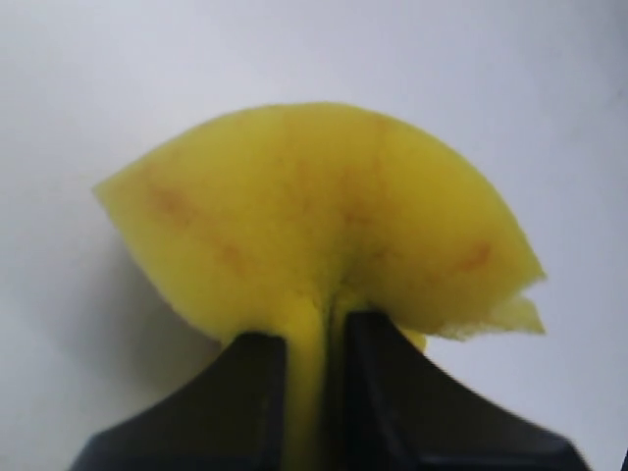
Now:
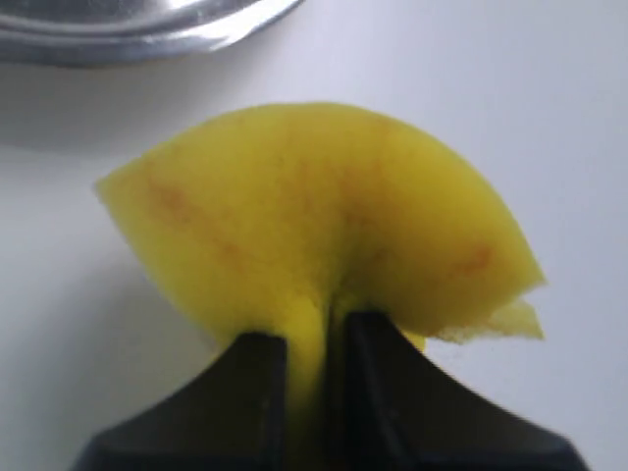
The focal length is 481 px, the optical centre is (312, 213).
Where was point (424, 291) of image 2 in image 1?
moved
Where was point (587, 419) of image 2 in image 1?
hidden
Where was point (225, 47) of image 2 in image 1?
out of view
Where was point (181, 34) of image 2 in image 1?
out of view
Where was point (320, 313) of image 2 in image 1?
moved
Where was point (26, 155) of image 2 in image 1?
out of view
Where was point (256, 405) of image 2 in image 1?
on the gripper
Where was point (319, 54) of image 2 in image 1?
out of view
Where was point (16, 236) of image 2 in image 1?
out of view
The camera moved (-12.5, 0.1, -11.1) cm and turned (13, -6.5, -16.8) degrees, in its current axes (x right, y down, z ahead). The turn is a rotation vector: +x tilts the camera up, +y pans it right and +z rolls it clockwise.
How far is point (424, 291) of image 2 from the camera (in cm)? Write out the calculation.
Same point in image 1: it moved, so can't triangulate
Depth by eye ≈ 10.8 cm
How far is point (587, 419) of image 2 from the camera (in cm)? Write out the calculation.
Same point in image 1: hidden, so can't triangulate
Depth by eye ≈ 27.3 cm
